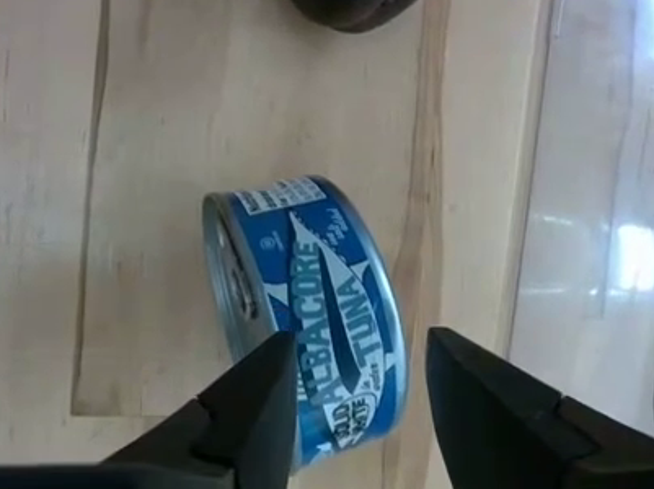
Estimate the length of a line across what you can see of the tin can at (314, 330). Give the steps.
True size ≈ 6.9 cm
Edges: (267, 189), (353, 445)
Apparent size = sqrt((353 - 267)^2 + (445 - 189)^2) = 270 px
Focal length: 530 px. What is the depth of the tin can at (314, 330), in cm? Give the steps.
Depth = focal length * true size / apparent size = 530 * 6.9 / 270 = 13.5 cm
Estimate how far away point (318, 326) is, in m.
0.12
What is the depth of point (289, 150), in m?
0.20
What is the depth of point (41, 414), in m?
0.18
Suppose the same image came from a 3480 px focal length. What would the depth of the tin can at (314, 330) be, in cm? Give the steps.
Depth = focal length * true size / apparent size = 3480 * 6.9 / 270 = 88.9 cm
